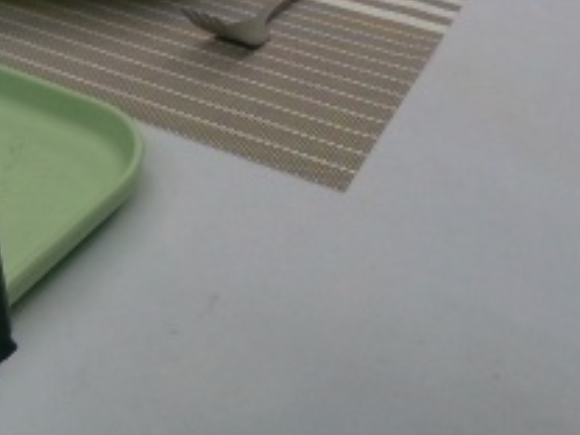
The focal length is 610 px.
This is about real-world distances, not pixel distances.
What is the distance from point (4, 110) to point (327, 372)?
15.6cm

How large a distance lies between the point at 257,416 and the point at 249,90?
0.153m

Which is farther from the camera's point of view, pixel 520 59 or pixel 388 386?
pixel 520 59

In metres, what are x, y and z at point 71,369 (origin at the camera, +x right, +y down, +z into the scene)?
(-0.055, 0.038, 0.149)

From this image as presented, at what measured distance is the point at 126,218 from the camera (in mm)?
192

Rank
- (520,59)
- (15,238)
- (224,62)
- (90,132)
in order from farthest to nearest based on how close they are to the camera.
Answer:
(520,59) > (224,62) > (90,132) > (15,238)

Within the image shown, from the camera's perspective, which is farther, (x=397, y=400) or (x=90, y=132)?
(x=90, y=132)

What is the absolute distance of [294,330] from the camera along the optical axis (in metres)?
0.165

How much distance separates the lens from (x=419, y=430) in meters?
0.146

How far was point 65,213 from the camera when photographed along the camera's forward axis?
0.605ft

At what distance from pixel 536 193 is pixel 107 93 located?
17.0 centimetres

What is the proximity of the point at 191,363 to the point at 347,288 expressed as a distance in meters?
0.052

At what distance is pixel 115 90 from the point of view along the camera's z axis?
0.246m

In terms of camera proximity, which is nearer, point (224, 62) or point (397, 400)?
point (397, 400)

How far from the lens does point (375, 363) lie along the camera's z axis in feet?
0.523

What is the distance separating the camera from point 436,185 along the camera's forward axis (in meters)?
0.222

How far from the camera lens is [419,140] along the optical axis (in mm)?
243

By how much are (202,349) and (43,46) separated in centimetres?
18.1

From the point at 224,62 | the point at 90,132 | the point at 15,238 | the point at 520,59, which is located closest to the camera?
the point at 15,238

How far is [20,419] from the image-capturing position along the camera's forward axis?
0.451ft

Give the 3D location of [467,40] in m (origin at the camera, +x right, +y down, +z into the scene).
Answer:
(0.091, -0.091, 0.319)

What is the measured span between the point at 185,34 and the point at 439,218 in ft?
0.520

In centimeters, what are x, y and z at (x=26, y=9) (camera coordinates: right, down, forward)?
(-13.0, -10.3, 29.4)
